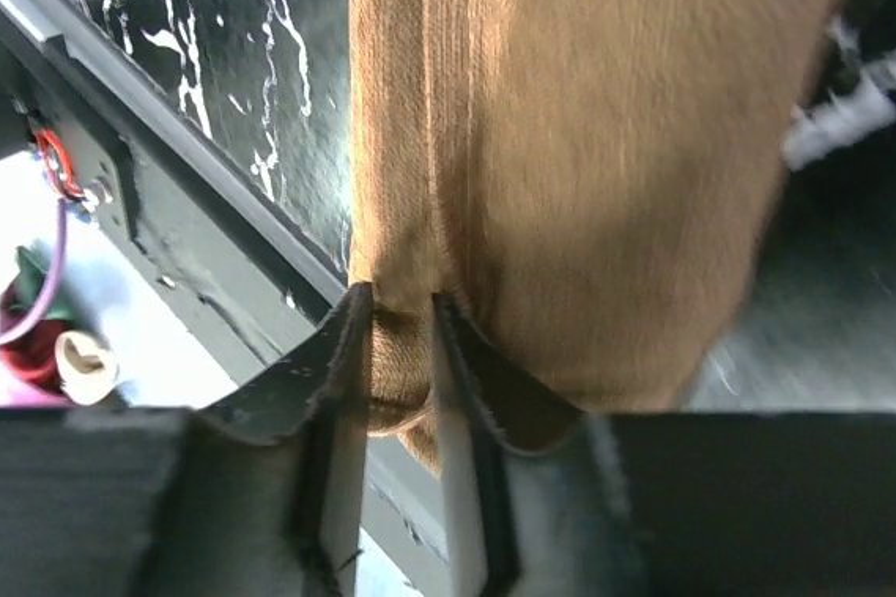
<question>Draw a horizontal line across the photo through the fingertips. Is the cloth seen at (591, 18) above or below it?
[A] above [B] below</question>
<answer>[A]</answer>
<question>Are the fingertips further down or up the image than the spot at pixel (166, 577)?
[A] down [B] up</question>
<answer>[B]</answer>
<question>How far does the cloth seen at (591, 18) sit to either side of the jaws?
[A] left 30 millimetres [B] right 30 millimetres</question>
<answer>[B]</answer>
